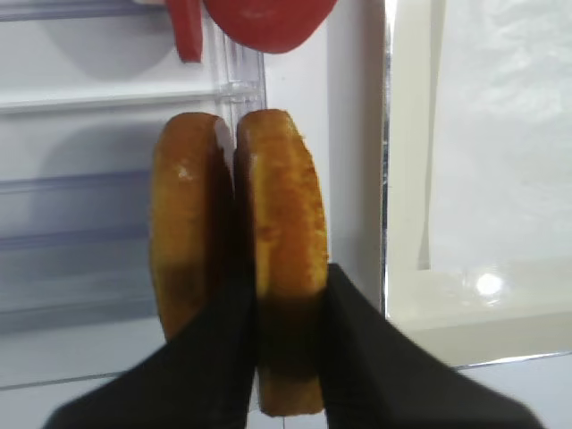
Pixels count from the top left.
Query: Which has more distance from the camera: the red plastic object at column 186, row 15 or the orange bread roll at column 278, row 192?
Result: red plastic object
